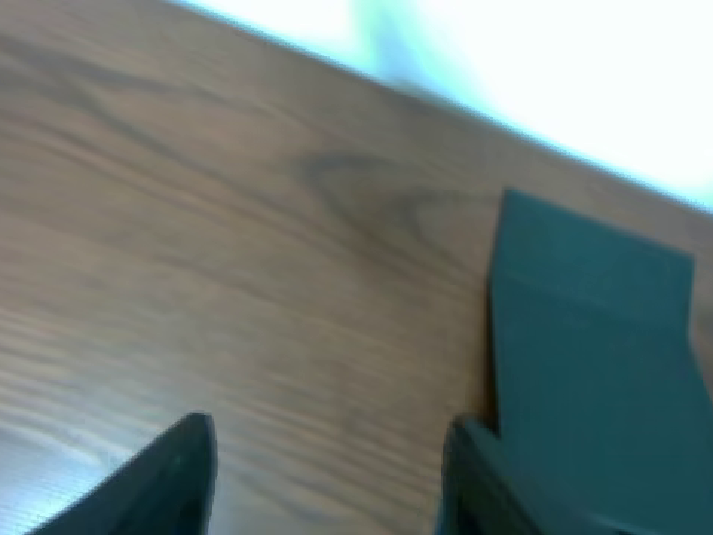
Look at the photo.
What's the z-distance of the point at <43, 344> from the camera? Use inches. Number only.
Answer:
12.6
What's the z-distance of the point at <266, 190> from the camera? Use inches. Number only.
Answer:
15.0
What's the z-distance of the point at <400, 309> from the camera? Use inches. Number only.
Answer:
15.4
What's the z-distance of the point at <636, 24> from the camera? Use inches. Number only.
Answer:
13.4
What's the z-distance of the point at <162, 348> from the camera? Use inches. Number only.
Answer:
13.4
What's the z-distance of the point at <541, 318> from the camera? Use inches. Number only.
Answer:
16.0
